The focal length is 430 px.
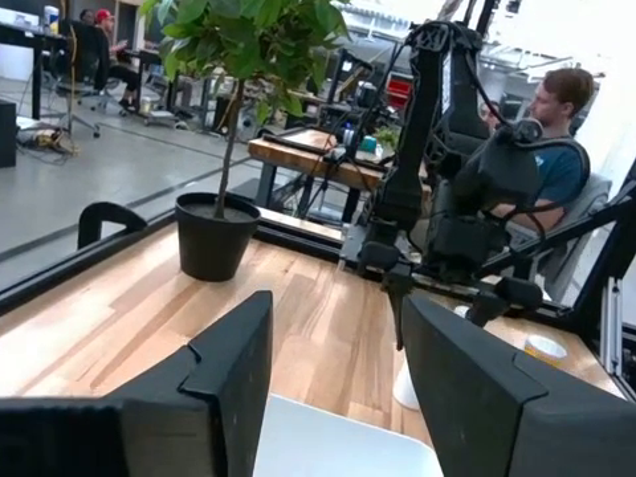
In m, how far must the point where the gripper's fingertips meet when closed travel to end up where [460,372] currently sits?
0.039

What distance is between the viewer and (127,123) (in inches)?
206.35

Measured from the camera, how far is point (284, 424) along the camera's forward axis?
0.961ft

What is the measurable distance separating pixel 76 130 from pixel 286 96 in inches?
206.83

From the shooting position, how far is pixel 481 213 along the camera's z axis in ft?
1.473

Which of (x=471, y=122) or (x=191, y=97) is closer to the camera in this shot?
(x=471, y=122)

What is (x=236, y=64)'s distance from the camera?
461 mm

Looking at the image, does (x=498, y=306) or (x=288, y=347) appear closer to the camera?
(x=498, y=306)

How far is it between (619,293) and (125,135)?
553.7 centimetres

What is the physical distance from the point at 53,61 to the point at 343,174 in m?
4.052

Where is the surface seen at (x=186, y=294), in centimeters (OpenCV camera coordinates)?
(-17.2, 7.3, 55.3)

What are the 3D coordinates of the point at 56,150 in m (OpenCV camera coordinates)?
(-2.533, -0.853, 4.054)

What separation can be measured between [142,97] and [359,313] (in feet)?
17.982

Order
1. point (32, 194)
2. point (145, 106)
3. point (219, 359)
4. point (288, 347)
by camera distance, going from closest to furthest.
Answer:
point (219, 359) < point (288, 347) < point (32, 194) < point (145, 106)

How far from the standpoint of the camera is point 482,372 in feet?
0.221

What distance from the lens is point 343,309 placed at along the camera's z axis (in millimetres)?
614

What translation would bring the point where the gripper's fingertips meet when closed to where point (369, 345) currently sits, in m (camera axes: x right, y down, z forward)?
(0.057, 0.115, 0.434)

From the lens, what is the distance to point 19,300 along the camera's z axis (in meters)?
0.448

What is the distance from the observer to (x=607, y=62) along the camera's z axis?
3.664 metres

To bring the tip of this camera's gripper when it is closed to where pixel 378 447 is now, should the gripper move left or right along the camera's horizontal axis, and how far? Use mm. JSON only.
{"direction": "right", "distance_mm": 35}

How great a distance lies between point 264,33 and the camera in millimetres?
460

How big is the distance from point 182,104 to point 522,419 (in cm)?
599.1

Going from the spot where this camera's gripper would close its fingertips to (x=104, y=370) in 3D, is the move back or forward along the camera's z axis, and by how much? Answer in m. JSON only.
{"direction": "forward", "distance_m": 0.285}

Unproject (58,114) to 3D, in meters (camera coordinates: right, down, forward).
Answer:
(-2.809, -1.344, 4.544)

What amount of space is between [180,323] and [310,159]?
1.412 metres

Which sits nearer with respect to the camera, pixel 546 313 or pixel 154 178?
pixel 546 313

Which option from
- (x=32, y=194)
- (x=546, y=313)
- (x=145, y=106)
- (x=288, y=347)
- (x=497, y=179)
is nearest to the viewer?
(x=497, y=179)
